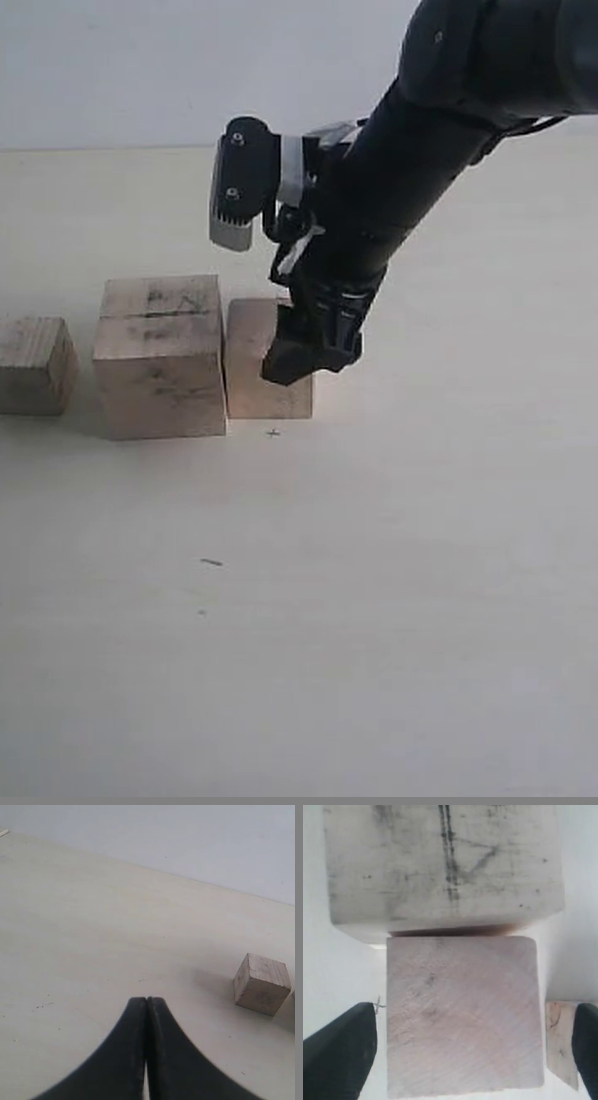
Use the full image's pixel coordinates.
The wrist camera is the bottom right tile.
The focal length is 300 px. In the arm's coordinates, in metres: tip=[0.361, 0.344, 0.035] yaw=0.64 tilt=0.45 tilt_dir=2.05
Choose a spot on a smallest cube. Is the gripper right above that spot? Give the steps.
Smallest cube: pixel (558, 1041)
Spot straight below the gripper: (472, 1021)
Offset right in the picture ≈ 0.050 m
Offset up in the picture ≈ -0.018 m
Picture right, in the arm's axes = (cos(yaw), sin(yaw)) = (cos(0.64), sin(0.64)) = (0.802, 0.597)
Picture up, in the arm's axes = (-sin(yaw), cos(yaw)) = (-0.597, 0.802)
Move = offset right × picture right + offset up × picture up = 0.050 × (0.802, 0.597) + (-0.018) × (-0.597, 0.802) = (0.051, 0.015) m
New position = tip + move = (0.361, 0.344) + (0.051, 0.015) = (0.412, 0.359) m
Distance to move = √(0.051² + 0.015²) = 0.053 m
Lined up (within 0.02 m)? 0.053 ≥ 0.02, so no
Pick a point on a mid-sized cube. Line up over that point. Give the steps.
Mid-sized cube: pixel (462, 1016)
Spot straight below the gripper: (472, 1021)
Offset right in the picture ≈ -0.005 m
Offset up in the picture ≈ 0.004 m
Picture right, in the arm's axes = (cos(yaw), sin(yaw)) = (cos(0.64), sin(0.64)) = (0.802, 0.597)
Picture up, in the arm's axes = (-sin(yaw), cos(yaw)) = (-0.597, 0.802)
Move = offset right × picture right + offset up × picture up = -0.005 × (0.802, 0.597) + 0.004 × (-0.597, 0.802) = (-0.006, 0.000) m
New position = tip + move = (0.361, 0.344) + (-0.006, 0.000) = (0.355, 0.344) m
Distance to move = √((-0.006)² + 0.000²) = 0.006 m
Already lined up (within 0.02 m)? 0.006 < 0.02, so yes
